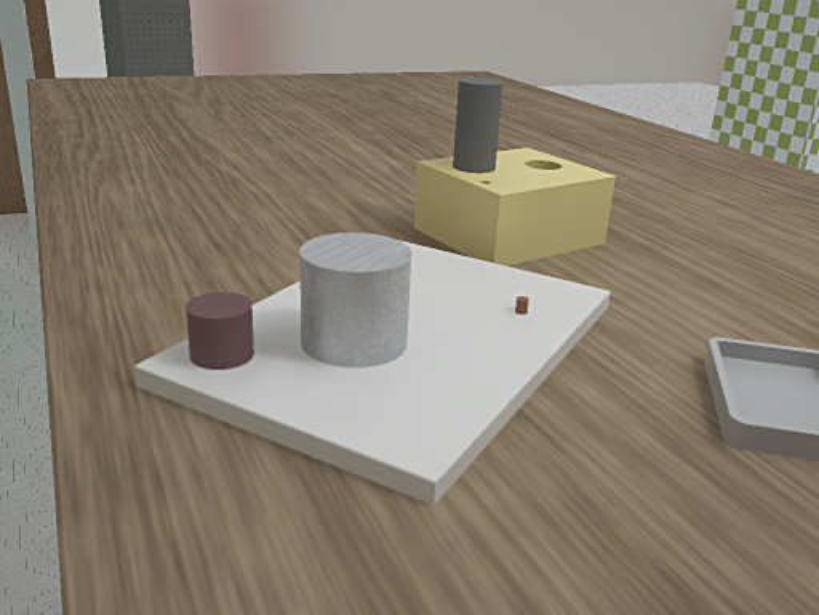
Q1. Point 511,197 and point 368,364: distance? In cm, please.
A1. 17.0 cm

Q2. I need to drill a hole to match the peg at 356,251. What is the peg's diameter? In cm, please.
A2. 4.7 cm

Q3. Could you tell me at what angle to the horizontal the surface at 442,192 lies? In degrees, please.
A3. 90 degrees

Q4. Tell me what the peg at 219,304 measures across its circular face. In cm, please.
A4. 2.7 cm

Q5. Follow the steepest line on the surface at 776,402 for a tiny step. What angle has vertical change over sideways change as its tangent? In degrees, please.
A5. 0 degrees

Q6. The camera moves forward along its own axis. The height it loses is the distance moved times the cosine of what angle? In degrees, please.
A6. 66 degrees

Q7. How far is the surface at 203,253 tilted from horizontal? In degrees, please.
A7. 0 degrees

